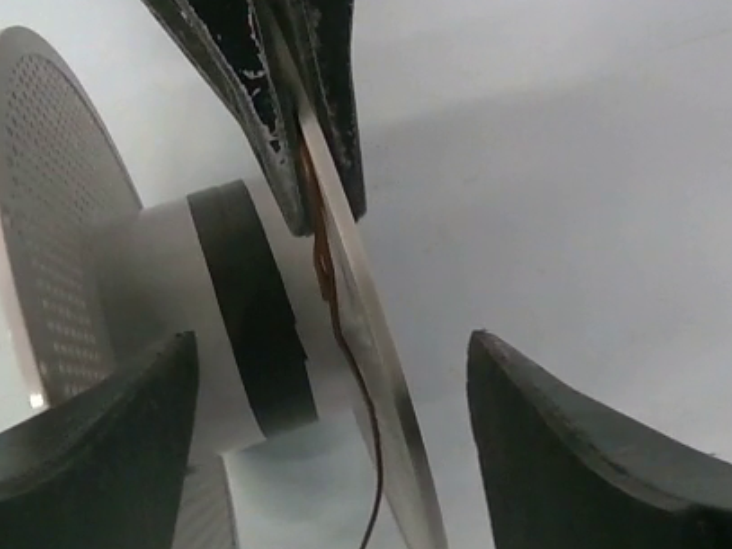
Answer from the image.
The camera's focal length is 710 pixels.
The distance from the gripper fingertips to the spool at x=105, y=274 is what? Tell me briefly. About 0.067 metres from the spool at x=105, y=274.
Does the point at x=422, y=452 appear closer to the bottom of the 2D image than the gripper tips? Yes.
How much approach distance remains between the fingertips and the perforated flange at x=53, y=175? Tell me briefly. Something like 0.040 metres.
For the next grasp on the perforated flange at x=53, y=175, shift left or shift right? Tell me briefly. Going by the photo, left.
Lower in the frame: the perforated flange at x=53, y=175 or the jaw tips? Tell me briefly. The jaw tips are lower in the frame.
